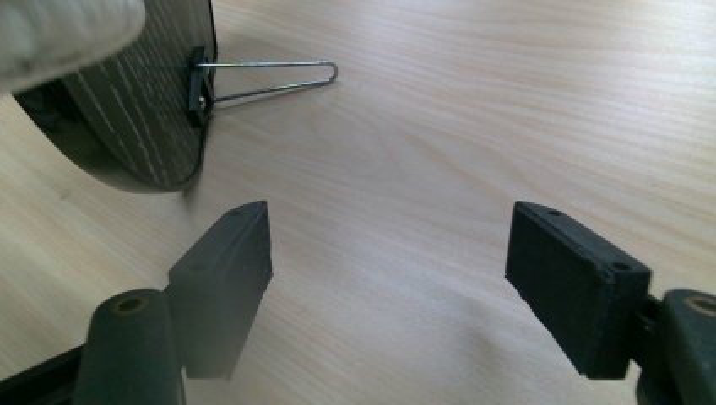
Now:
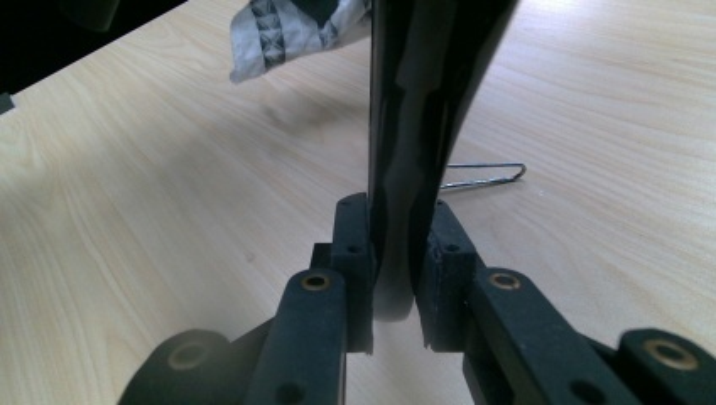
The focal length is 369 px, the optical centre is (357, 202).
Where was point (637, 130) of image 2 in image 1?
[441, 22]
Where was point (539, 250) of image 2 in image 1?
[353, 134]
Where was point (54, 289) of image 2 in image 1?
out of view
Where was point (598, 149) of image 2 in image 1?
[408, 41]
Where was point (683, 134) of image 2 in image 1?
[476, 20]
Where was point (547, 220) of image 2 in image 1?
[361, 107]
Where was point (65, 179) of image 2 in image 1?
out of view
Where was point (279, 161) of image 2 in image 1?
hidden
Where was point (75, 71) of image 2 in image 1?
out of view
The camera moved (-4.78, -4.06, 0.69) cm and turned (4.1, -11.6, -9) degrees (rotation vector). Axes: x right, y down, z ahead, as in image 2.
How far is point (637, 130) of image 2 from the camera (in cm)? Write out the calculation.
Same point in image 1: (441, 22)
Lens distortion: small
Without the rotation = (441, 22) rotated by (-4.1, 11.6, 9) degrees = (547, 63)
Shift in x = 547 − 637 = -90 px
Pixels from centre = 547 − 357 = 190 px
Depth = (focal length × move right − pixels from centre × move ahead) ÷ shift = (369 × (-4.78) − 190 × 0.69) ÷ (-90) = (-1763.82 − 131.1) ÷ (-90) = -1894.92 ÷ (-90) = 21.1 cm
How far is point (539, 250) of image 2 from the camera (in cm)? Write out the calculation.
Same point in image 1: (353, 134)
Lens distortion: small
Without the rotation = (353, 134) rotated by (-4.1, 11.6, 9) degrees = (437, 166)
Shift in x = 437 − 539 = -102 px
Pixels from centre = 437 − 357 = 80 px
Depth = (focal length × move right − pixels from centre × move ahead) ÷ shift = (369 × (-4.78) − 80 × 0.69) ÷ (-102) = (-1763.82 − 55.2) ÷ (-102) = -1819.02 ÷ (-102) = 17.8 cm
